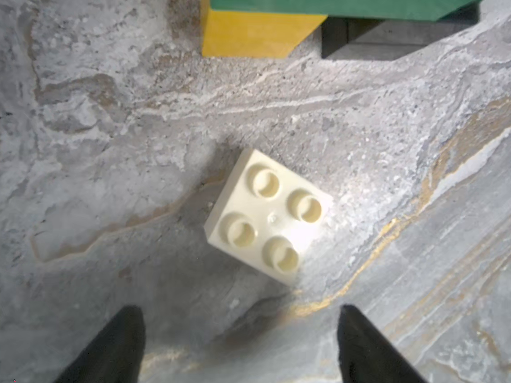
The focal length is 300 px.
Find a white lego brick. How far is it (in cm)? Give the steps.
Pixel: (264, 222)
Edges: (244, 262), (292, 172)
Span in the image = sqrt((292 - 244)^2 + (262 - 172)^2) = 102 px
True span ≈ 3.1 cm
Depth = focal length * true span / span in the image = 300 * 3.1 / 102 = 9.1 cm
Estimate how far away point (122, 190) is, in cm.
10.8
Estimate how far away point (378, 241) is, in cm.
12.7
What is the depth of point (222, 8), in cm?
7.3
